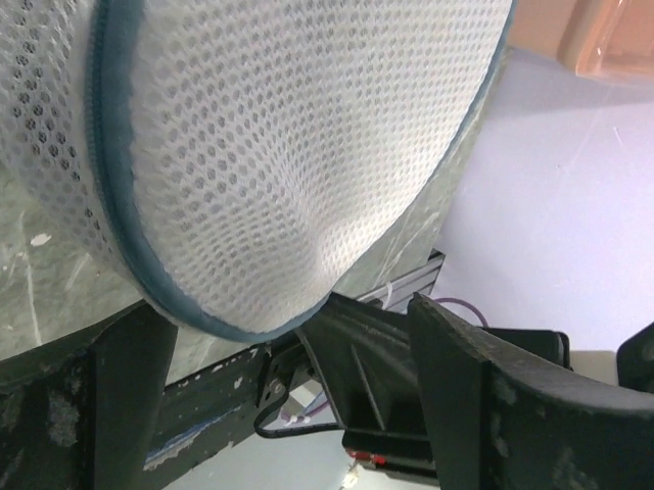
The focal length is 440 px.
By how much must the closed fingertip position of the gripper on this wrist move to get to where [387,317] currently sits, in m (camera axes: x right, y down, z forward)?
(0.039, 0.014, 0.049)

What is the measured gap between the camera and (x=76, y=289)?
21.9 cm

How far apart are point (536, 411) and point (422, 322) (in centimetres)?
6.3

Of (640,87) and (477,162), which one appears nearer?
(640,87)

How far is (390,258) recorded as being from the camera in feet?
1.74

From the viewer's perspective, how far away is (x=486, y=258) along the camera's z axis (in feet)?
2.14

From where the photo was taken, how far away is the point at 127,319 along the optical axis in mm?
109

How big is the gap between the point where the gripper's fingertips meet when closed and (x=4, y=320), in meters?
0.15

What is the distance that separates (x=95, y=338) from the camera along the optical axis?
0.10m

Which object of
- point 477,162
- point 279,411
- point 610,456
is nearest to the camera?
point 610,456

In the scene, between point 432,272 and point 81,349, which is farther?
point 432,272

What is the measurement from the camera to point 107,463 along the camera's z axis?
0.316ft

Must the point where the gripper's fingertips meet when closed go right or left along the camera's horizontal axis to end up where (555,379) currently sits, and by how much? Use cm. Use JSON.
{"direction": "right", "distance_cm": 5.2}

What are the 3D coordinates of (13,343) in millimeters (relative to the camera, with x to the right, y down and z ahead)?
(-152, 48, 206)

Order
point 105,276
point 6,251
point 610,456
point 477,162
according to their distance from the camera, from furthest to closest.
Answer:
1. point 477,162
2. point 105,276
3. point 6,251
4. point 610,456

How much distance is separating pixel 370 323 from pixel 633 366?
0.11m

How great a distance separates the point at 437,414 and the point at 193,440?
1.022ft

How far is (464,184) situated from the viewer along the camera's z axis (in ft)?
2.14

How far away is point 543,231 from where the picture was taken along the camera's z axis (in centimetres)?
59.9

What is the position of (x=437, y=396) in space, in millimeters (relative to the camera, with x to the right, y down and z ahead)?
(28, 39, 114)

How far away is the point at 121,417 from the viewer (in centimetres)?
10.2

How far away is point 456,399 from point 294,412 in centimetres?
40.9

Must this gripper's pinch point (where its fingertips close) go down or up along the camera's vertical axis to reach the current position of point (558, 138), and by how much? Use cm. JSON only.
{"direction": "up", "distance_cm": 15.3}

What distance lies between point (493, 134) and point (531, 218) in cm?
12.7

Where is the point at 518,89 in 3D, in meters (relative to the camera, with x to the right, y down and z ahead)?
(0.249, -0.203, 0.582)

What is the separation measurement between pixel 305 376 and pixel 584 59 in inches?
14.91

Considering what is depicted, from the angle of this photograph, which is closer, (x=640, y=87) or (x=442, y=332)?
(x=442, y=332)
